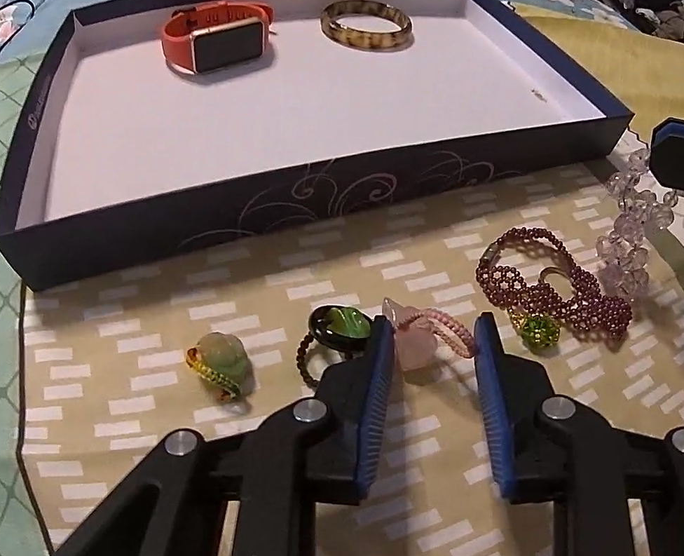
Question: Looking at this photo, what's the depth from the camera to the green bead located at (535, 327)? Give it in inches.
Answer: Estimated at 5.5 in.

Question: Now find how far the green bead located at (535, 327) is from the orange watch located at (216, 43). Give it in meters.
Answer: It's about 0.205 m.

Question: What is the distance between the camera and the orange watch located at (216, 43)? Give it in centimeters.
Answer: It's roughly 20.0 cm from the lens.

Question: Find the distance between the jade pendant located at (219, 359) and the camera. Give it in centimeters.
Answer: 12.4 cm, roughly.

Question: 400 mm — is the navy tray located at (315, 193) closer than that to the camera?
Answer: yes

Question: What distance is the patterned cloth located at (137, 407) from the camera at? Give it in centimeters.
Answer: It's 12.2 cm away.

